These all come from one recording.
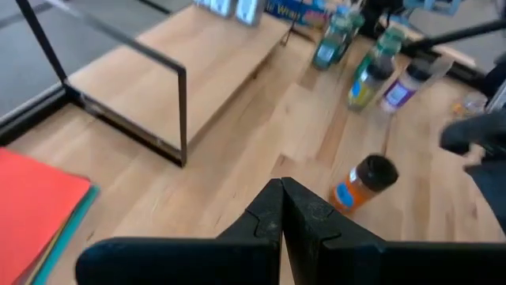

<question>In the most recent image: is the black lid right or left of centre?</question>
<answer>Right</answer>
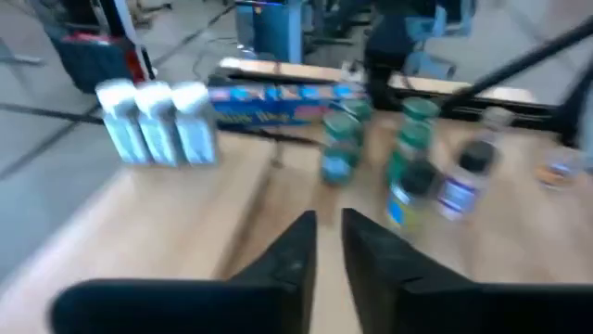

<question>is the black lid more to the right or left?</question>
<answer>Right</answer>
